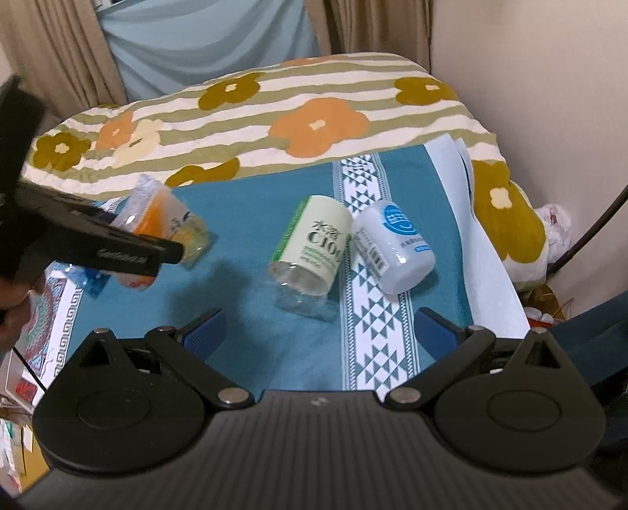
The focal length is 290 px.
Prompt: I need the depth offset of the spot at (117, 301) relative to the spot at (480, 309), please.
Response: 0.105m

Prompt: How far is the spot at (88, 288) from where the picture was taken?
Response: 0.321m

Prompt: What's the depth to the spot at (482, 239)?
Response: 0.234m

Prompt: Work out how far the spot at (450, 279) is from the camera's viewpoint.
Response: 0.280m

Prompt: Which is closer to where the photo was taken from, the spot at (214, 233) or the spot at (568, 235)?
Response: the spot at (214, 233)

